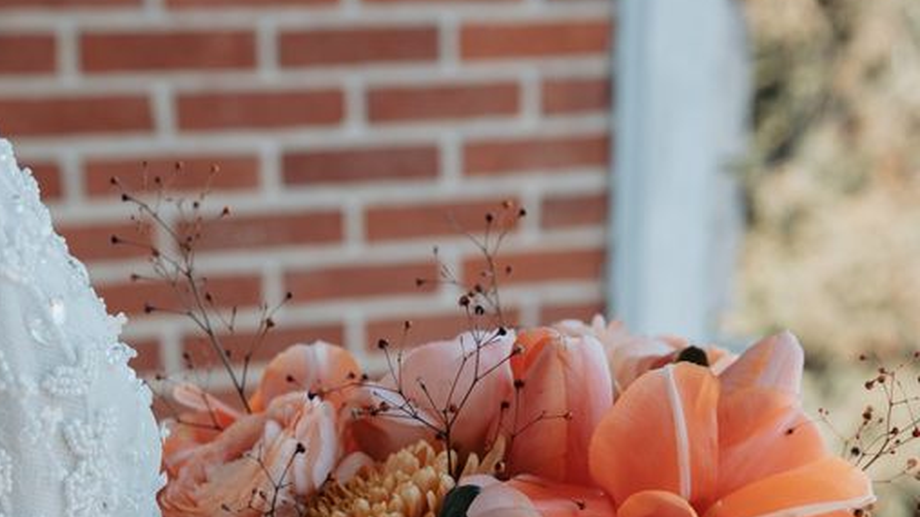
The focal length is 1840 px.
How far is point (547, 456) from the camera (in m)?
0.579
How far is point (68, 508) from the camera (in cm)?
59.5
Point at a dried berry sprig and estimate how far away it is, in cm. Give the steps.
Position in the image: (476, 334)
Edge pixels: (420, 425), (514, 204)
Size in pixels = sqrt((514 - 420)^2 + (425 - 204)^2) = 240 px
True size ≈ 7.9 cm
Depth = focal length * true size / size in pixels = 1840 * 7.9 / 240 = 60.6 cm
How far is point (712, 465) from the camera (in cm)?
55.7
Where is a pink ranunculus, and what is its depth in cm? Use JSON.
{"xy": [253, 477], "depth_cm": 60.0}
